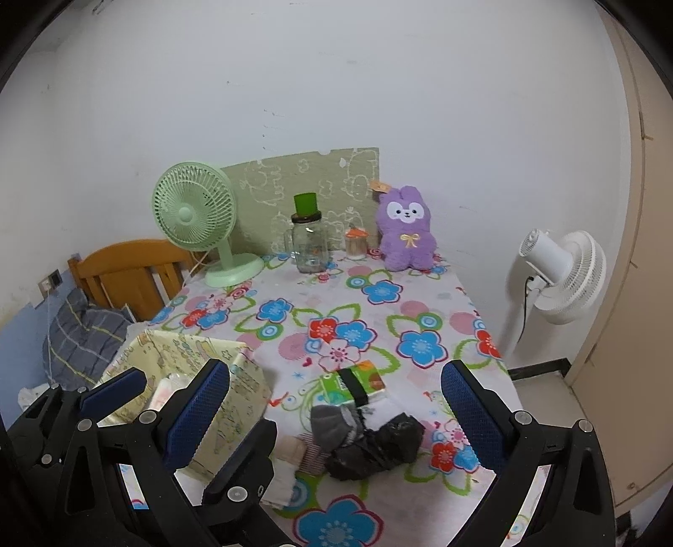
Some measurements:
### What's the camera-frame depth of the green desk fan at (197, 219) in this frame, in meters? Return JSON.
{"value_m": 0.484}

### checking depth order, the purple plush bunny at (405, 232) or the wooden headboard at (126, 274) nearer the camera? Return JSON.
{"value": "purple plush bunny"}

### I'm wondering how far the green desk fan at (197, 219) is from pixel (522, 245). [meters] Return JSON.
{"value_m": 0.838}

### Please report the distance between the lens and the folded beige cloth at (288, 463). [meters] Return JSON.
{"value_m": 0.227}

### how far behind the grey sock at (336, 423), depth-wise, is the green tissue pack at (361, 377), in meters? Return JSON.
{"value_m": 0.065}

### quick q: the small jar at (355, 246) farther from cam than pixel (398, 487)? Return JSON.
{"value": true}

